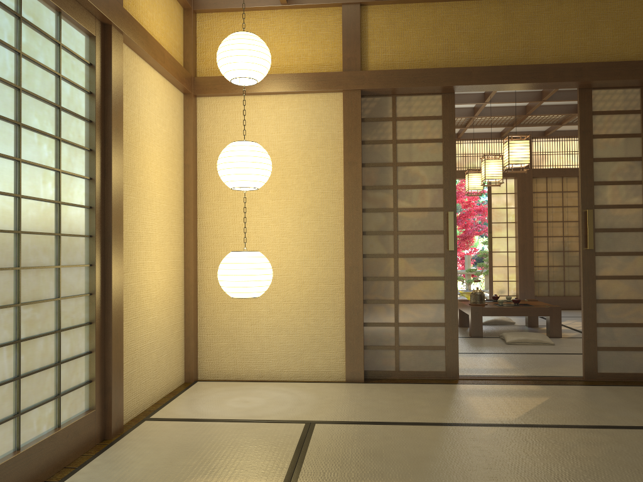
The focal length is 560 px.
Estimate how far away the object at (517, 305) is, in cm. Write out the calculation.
Edge pixels: (496, 305), (529, 304)
Real span: about 39.6 cm
Apparent span = sqrt((529 - 496)^2 + (305 - 304)^2) = 33 px
Depth = focal length * real span / apparent span = 560 * 39.6 / 33 = 672.0 cm
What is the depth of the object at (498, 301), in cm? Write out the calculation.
Edge pixels: (484, 302), (512, 302)
Real span: about 35.7 cm
Apparent span = 512 - 484 = 28 px
Depth = focal length * real span / apparent span = 560 * 35.7 / 28 = 714.0 cm
